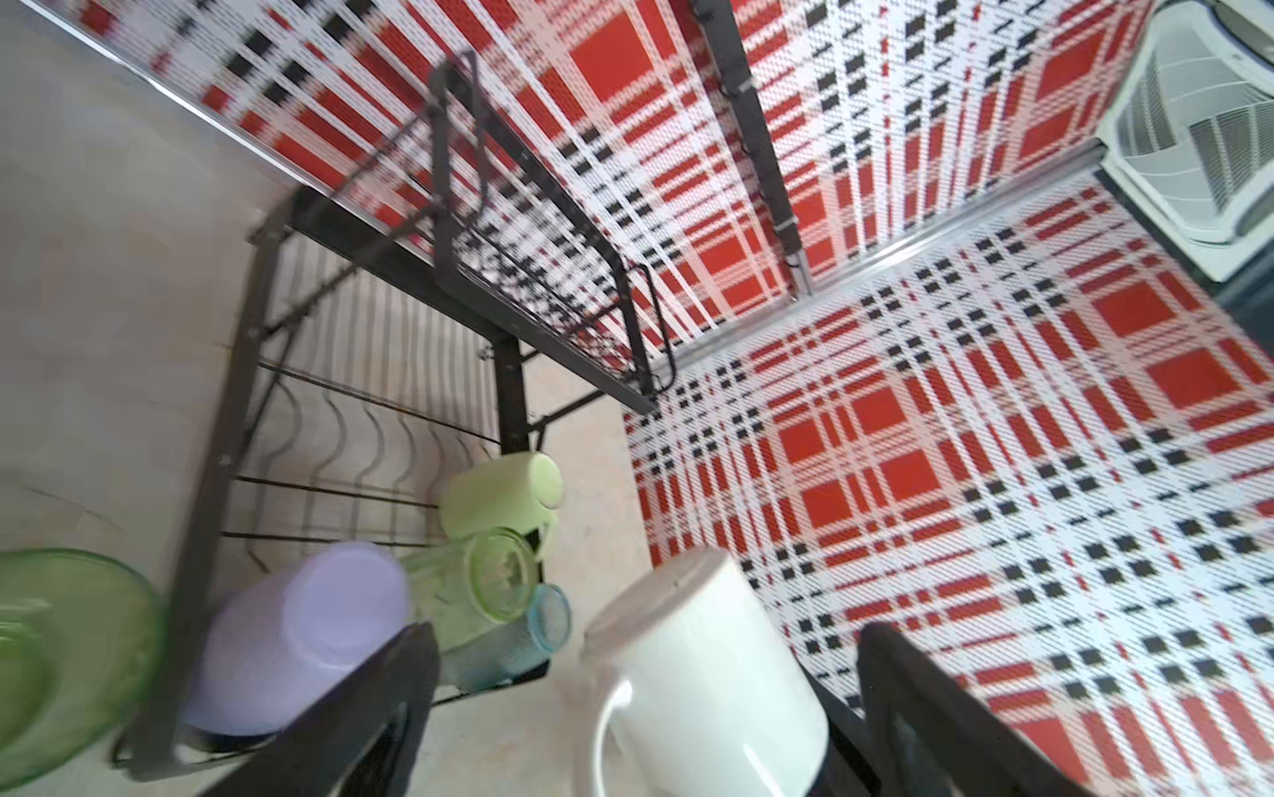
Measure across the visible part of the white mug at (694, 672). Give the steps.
Real size ≈ 8.9 cm
Edges: (592, 672), (802, 672)
Size in the image = 802 − 592 = 210 px
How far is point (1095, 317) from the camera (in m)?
0.69
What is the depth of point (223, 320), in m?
0.37
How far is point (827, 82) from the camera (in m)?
0.55
